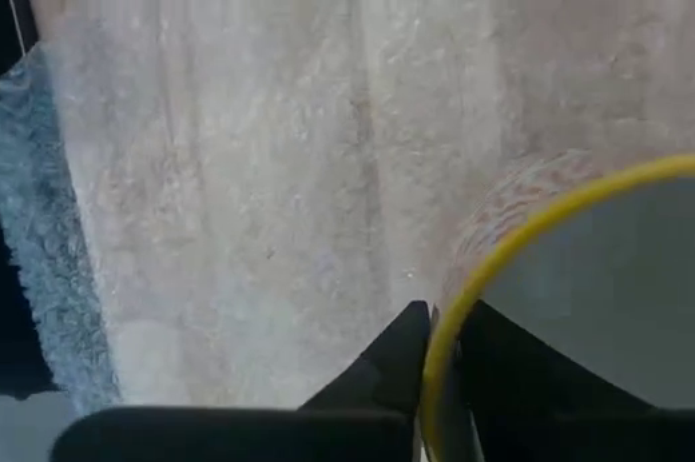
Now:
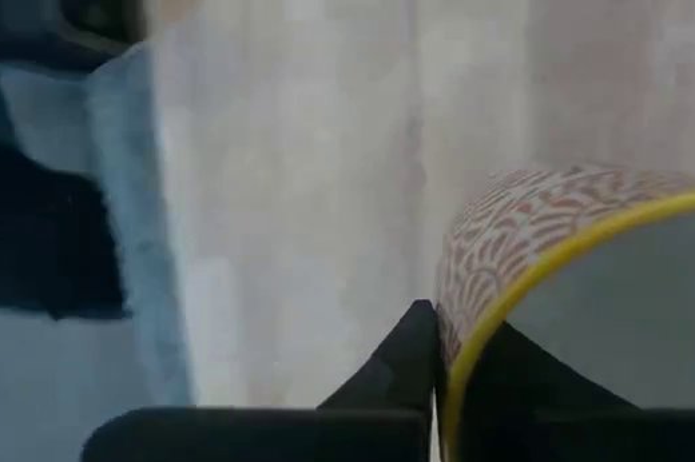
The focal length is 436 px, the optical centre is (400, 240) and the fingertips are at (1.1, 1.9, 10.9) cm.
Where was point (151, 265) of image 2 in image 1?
[74, 330]
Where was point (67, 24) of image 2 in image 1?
out of view
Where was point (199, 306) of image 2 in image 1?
[132, 372]
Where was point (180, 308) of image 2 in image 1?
[110, 372]
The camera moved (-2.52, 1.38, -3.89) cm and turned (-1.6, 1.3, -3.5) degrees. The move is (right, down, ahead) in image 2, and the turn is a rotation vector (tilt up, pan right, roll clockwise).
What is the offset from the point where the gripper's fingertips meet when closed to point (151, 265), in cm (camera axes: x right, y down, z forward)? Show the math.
Same point in image 1: (74, 330)
Lens distortion: small
Corrected for the turn = (74, 330) rotated by (1.6, -1.3, 3.5) degrees = (55, 298)
Shift in x = 55 - 151 = -96 px
Pixels from centre = 55 - 400 = -345 px
Depth = (focal length · move right - pixels from centre · move ahead) / shift = (436 · (-2.52) - (-345) · (-3.89)) / (-96) = (-1098.72 - 1342.05) / (-96) = -2440.77 / (-96) = 25.4 cm
Right of the camera ≈ -14.7 cm
Down from the camera ≈ 1.4 cm
Offset = (right, down, depth) - fingertips = (-14.7, 1.4, 25.4) - (1.1, 1.9, 10.9) = (-15.8, -0.5, 14.5) cm
If I closed now, would that point be between the fingertips? no
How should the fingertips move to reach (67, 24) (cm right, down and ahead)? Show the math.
Same point in image 1: out of view, so can't triangulate
Depth by eye ≈ 17.3 cm
Right of the camera ≈ -13.4 cm
Down from the camera ≈ -8.7 cm
Offset = (right, down, depth) - fingertips = (-13.4, -8.7, 17.3) - (1.1, 1.9, 10.9) = (-14.5, -10.6, 6.4) cm
If I closed now, would that point be between the fingertips? no
